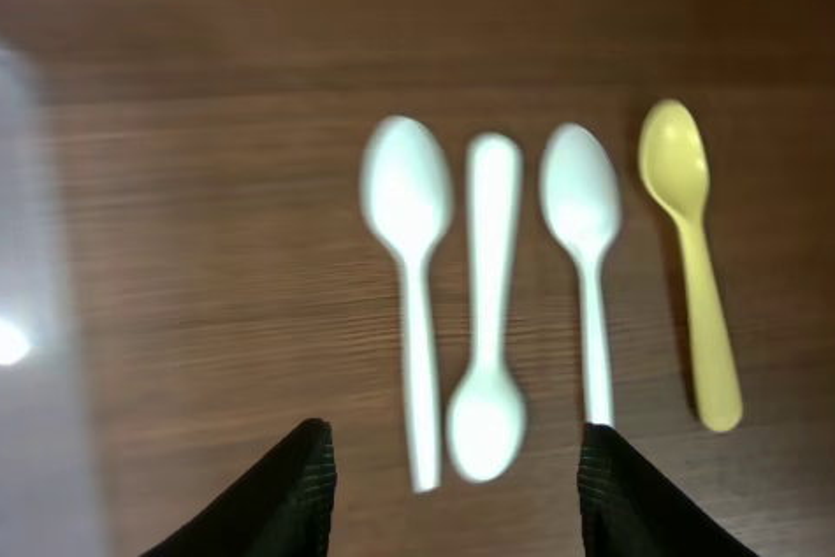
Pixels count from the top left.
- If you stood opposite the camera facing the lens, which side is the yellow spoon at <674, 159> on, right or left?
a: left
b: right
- a: left
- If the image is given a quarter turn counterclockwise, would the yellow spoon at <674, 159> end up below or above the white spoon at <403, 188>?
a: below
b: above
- b: above
